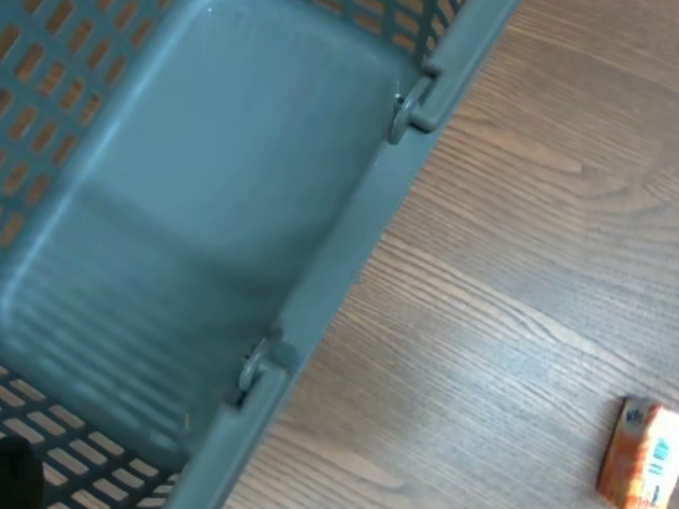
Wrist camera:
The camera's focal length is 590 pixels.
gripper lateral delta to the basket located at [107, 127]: left: 199 mm
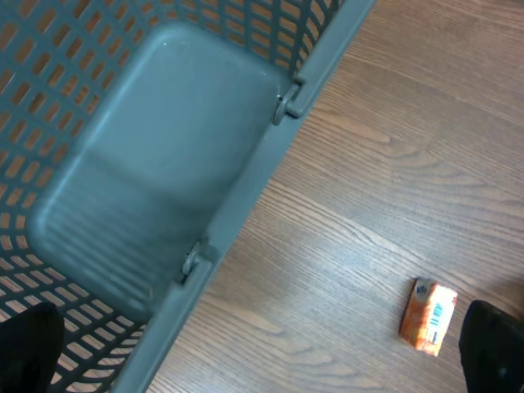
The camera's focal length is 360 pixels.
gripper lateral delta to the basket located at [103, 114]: left: 198 mm
